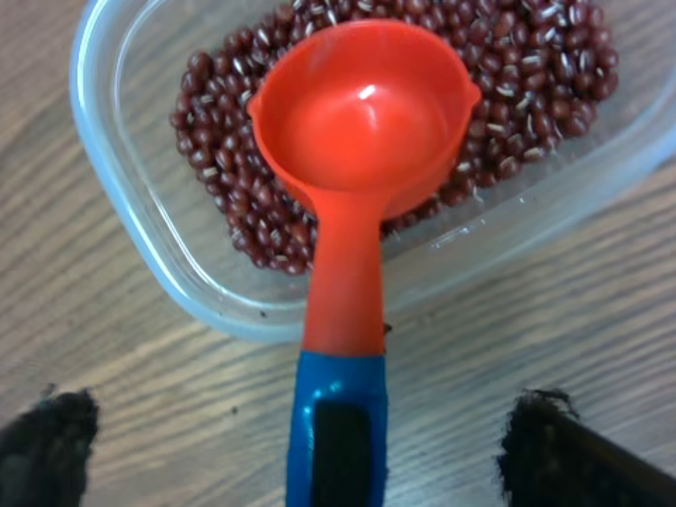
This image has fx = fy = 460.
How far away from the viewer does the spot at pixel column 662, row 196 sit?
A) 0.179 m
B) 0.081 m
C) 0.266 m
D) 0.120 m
A) 0.179 m
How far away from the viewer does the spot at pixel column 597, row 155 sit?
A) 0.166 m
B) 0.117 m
B) 0.117 m
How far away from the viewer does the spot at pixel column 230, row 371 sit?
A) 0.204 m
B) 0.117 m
A) 0.204 m
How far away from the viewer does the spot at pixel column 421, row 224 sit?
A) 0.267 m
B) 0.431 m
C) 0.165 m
C) 0.165 m
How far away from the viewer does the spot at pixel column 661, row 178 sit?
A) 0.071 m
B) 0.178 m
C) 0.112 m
B) 0.178 m
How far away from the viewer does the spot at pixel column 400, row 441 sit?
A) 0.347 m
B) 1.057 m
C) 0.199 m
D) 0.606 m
C) 0.199 m
